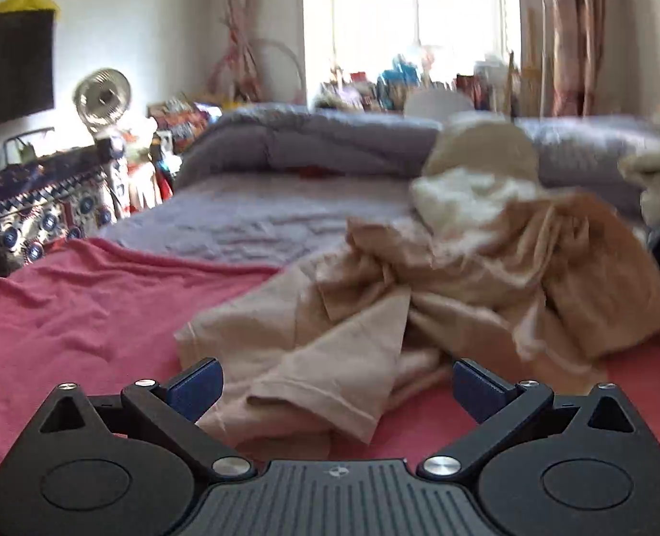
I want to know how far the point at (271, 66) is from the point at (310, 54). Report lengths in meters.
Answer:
Looks like 0.28 m.
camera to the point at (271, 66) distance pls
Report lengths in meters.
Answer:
That's 2.17 m.
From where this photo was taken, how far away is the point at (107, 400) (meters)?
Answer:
The depth is 0.08 m.
